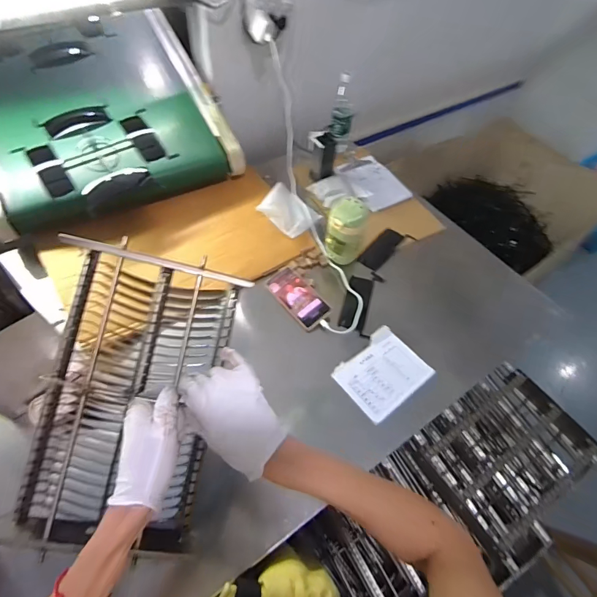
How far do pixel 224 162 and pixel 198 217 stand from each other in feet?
0.523

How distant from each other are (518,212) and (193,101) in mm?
1358

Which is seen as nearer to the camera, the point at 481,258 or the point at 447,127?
the point at 481,258

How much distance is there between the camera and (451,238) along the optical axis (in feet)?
3.600

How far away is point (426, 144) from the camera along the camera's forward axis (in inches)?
67.13

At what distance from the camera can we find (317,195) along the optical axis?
104.5 cm

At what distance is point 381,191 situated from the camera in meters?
1.061

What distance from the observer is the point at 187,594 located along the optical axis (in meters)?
0.713

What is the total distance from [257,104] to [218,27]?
0.204 m

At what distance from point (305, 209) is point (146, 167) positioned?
40.9 centimetres

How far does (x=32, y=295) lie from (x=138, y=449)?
2.514 feet

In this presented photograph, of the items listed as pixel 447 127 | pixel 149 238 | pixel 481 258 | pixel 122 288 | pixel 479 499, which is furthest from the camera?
pixel 447 127

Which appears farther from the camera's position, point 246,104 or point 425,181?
point 425,181

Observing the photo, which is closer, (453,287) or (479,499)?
(479,499)

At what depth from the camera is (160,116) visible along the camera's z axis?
38.66 inches

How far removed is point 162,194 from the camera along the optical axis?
960mm

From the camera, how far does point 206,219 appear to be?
0.978 meters

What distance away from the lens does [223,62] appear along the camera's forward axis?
1041 millimetres

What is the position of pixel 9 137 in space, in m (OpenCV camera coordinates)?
(-0.671, -0.374, 0.874)

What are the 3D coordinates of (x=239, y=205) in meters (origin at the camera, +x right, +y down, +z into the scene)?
(-0.159, -0.249, 1.010)

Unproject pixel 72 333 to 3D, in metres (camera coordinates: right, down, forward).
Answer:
(-0.261, 0.041, 0.434)

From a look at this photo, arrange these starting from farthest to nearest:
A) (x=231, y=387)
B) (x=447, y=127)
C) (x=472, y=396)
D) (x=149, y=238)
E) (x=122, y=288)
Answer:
(x=447, y=127) → (x=149, y=238) → (x=472, y=396) → (x=122, y=288) → (x=231, y=387)

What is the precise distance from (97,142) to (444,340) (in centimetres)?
109.3
